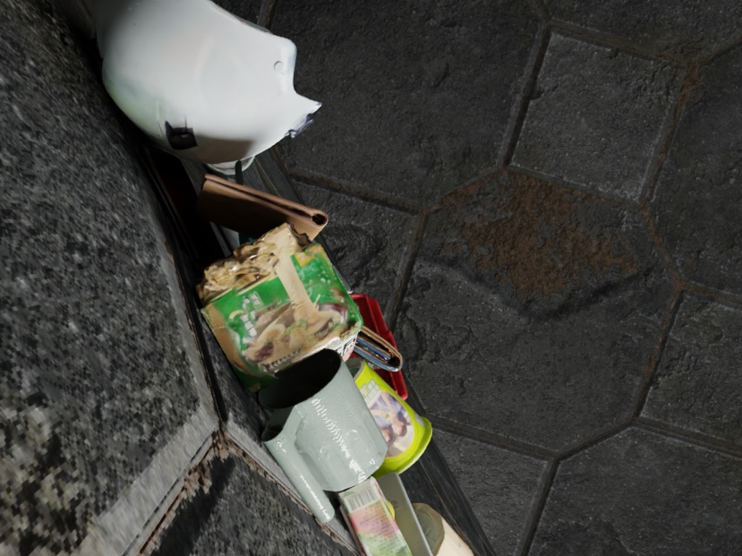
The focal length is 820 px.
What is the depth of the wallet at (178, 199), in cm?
79.9
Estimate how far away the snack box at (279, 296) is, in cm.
74.6
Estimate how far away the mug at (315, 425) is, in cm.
72.4
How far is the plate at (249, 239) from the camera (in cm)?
110.3
